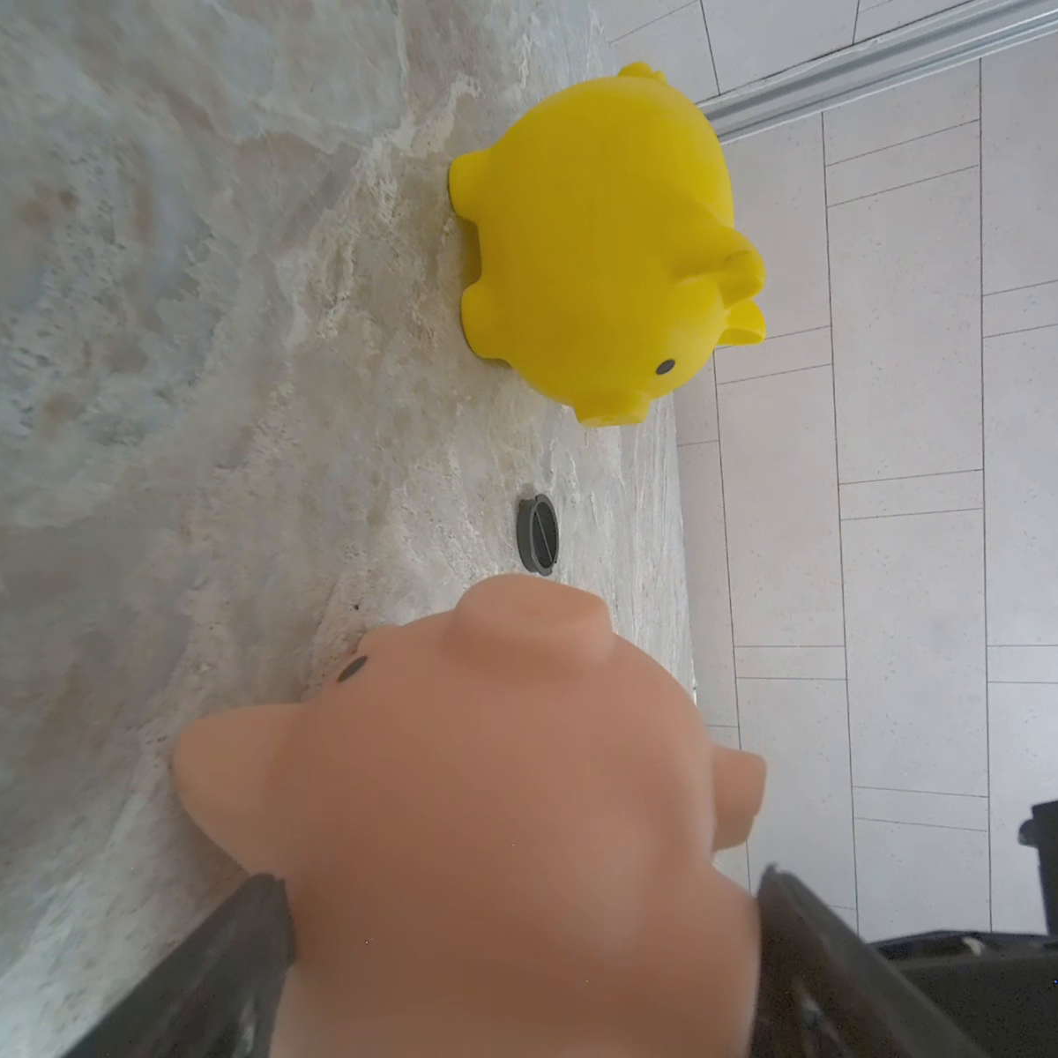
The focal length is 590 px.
depth of the loose black plug	28 centimeters
depth of the yellow piggy bank	21 centimeters
the yellow piggy bank span across	11 centimeters
